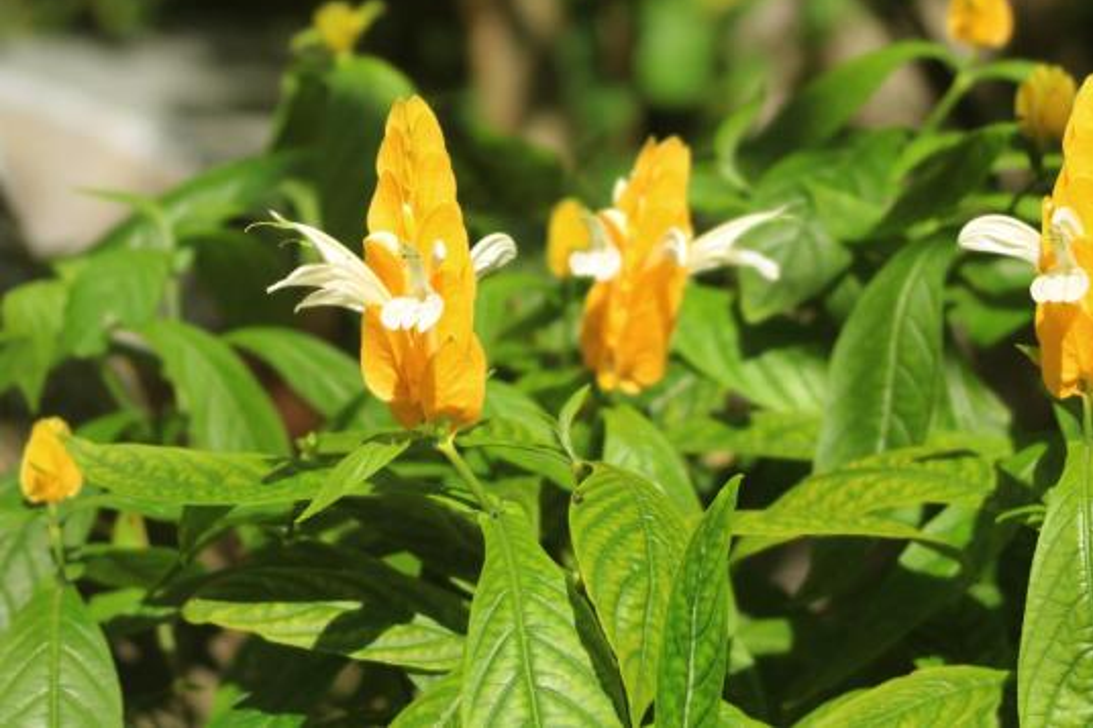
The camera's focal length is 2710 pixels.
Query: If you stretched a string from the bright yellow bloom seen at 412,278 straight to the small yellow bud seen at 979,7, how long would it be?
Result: 31.4cm.
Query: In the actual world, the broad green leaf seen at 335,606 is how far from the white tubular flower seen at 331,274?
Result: 11.2cm.
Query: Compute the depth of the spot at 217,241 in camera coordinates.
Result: 106.8cm.
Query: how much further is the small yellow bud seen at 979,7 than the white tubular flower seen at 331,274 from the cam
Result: 22.3cm.
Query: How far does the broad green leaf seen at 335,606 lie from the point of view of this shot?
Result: 83.9cm.
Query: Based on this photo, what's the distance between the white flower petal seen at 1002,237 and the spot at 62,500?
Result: 32.7cm.
